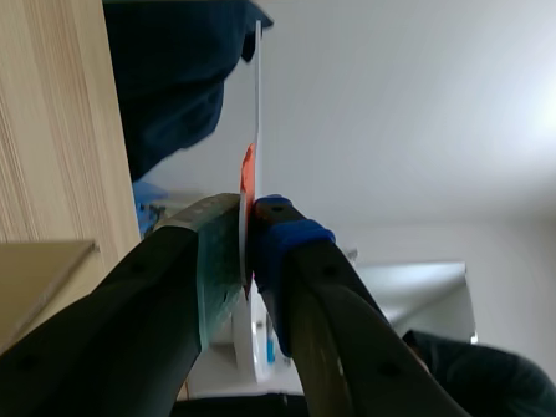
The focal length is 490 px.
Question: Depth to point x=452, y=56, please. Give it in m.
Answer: About 1.318 meters

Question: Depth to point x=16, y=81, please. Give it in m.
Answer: About 0.306 meters

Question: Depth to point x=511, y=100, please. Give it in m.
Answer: About 1.495 meters

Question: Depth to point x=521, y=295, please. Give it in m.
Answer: About 2.331 meters

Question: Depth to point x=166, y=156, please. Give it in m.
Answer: About 0.659 meters

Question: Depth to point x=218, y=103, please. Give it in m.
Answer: About 0.670 meters

